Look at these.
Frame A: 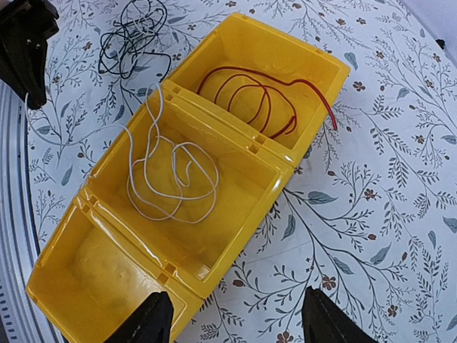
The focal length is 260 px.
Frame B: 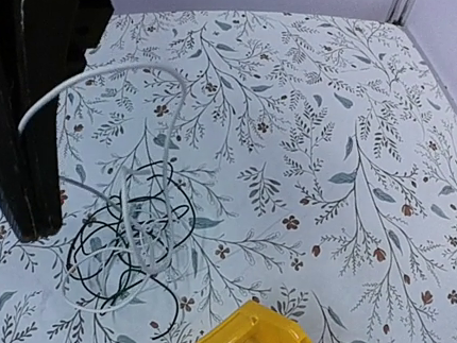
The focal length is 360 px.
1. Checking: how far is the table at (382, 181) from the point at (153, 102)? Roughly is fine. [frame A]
Measured point to point, the table at (382, 181) and the point at (153, 102) are 26 cm apart.
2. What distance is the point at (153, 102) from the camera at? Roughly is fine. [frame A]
The point at (153, 102) lies at roughly 24 cm from the camera.
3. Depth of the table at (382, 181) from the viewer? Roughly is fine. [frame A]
Relative to the camera, the table at (382, 181) sits at a depth of 26 cm.
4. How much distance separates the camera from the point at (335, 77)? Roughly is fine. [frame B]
Looking through the camera, the point at (335, 77) is about 51 cm away.
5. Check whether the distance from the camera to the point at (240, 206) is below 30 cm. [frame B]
Nope
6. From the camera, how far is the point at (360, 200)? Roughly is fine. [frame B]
From the lens, the point at (360, 200) is about 40 cm away.
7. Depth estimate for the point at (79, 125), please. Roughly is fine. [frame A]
The image puts the point at (79, 125) at a depth of 31 cm.
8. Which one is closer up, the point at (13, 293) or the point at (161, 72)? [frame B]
Of the point at (13, 293) and the point at (161, 72), nearest the camera position is the point at (13, 293).
